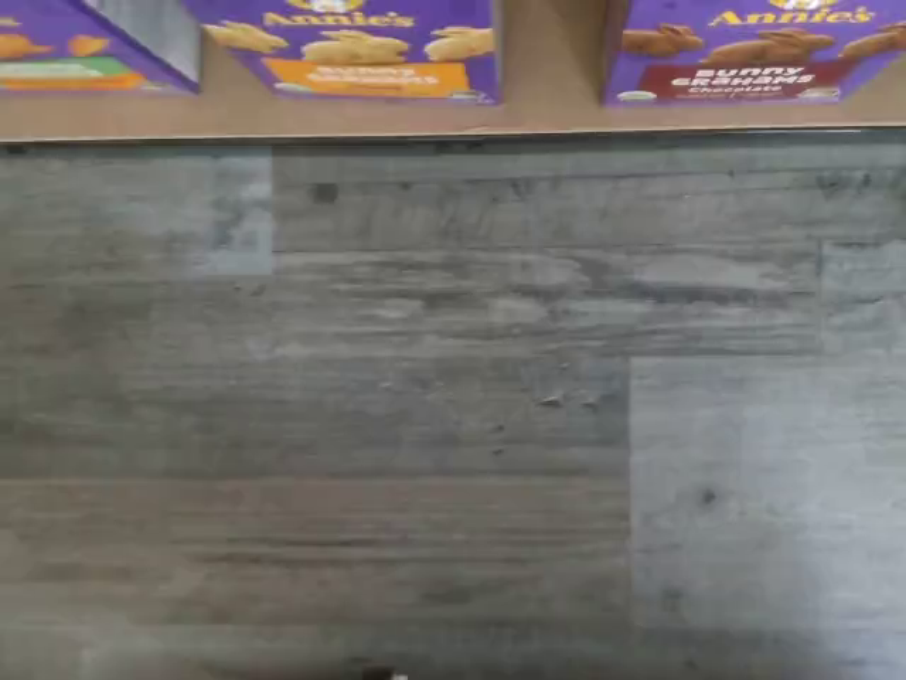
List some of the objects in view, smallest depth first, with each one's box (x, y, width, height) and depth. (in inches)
purple cracker box: [606, 0, 300, 106], 16.1 in
purple cracker box: [184, 0, 316, 103], 16.3 in
purple cracker box: [0, 0, 201, 94], 17.0 in

